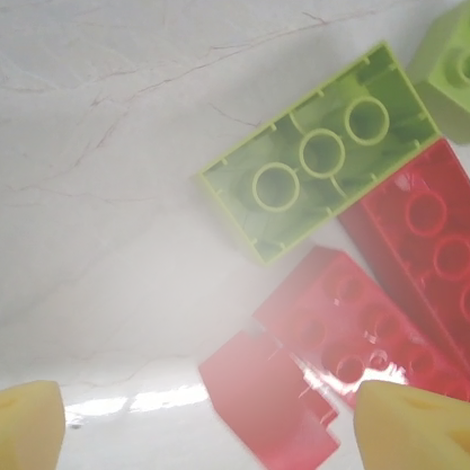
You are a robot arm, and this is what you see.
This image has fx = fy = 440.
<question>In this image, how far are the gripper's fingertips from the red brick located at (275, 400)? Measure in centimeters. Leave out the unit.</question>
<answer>3</answer>
